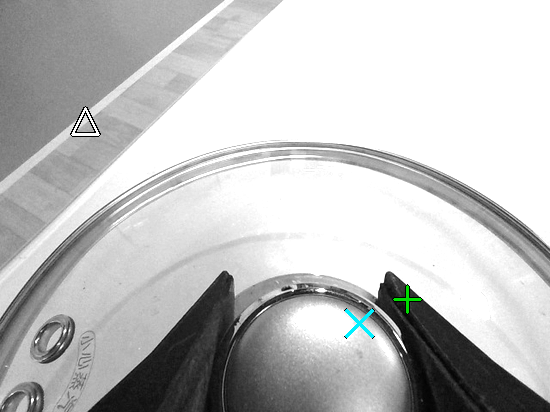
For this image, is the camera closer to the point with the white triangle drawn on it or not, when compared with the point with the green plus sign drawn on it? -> No
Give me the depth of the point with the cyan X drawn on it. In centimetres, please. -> 7.9
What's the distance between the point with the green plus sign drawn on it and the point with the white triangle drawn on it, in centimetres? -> 161.9
